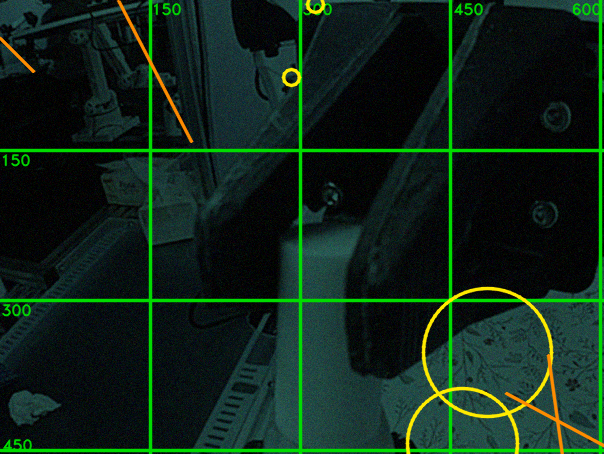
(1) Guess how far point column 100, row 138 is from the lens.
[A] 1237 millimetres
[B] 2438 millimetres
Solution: [A]
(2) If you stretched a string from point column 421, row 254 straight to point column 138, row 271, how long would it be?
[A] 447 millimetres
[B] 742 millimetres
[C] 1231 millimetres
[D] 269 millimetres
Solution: [B]
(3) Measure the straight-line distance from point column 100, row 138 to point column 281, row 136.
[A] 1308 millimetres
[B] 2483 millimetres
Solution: [A]
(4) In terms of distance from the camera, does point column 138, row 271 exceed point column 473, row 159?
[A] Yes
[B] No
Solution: [A]
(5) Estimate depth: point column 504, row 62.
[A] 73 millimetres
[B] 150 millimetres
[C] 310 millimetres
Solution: [A]
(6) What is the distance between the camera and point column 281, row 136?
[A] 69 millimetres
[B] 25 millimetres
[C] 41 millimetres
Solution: [A]
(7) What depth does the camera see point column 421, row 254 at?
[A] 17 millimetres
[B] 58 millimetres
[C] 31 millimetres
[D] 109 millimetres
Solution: [B]
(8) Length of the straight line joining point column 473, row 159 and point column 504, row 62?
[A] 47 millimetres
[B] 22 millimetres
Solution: [B]
